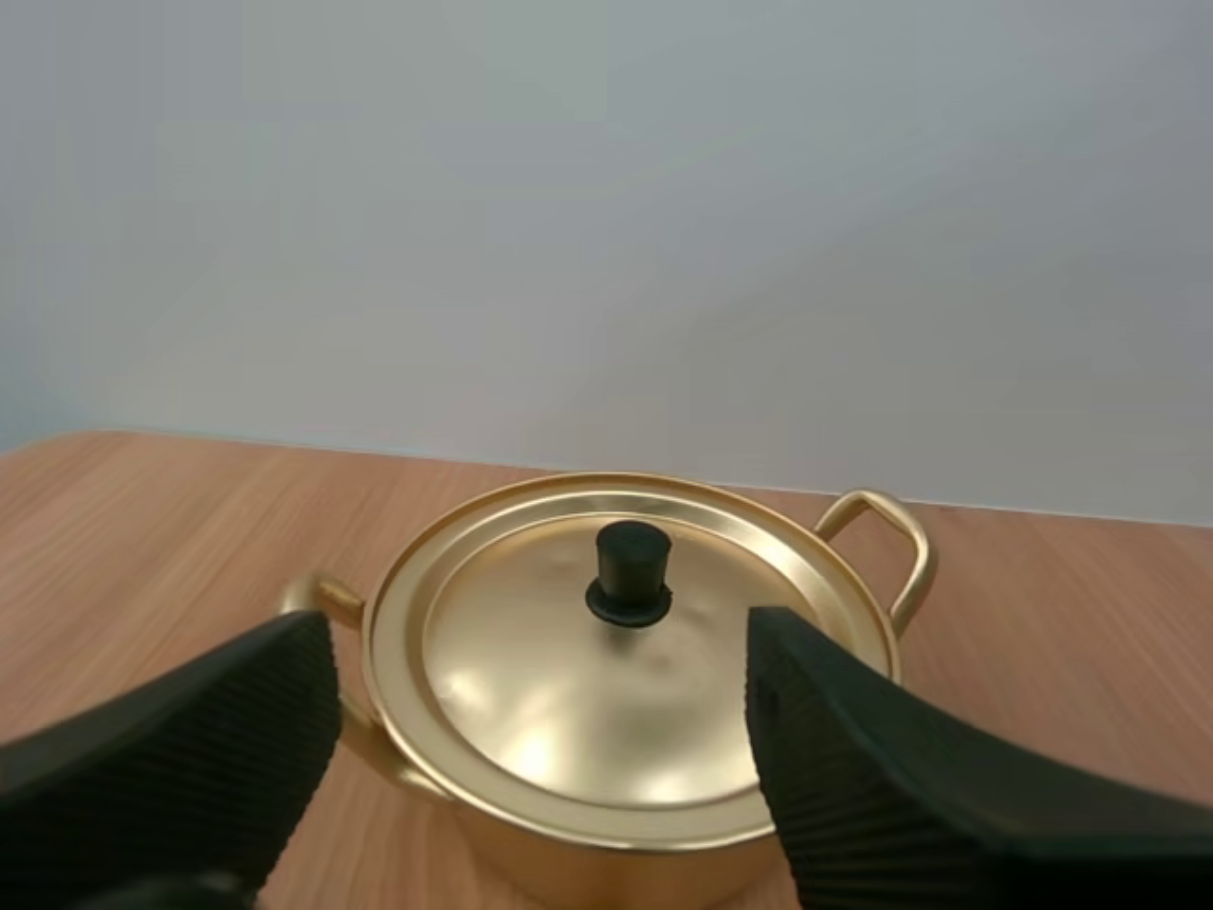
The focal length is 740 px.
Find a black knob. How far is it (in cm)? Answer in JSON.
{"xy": [632, 571], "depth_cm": 21.9}
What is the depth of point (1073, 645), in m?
0.343
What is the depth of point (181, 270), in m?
0.389
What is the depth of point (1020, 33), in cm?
32.5
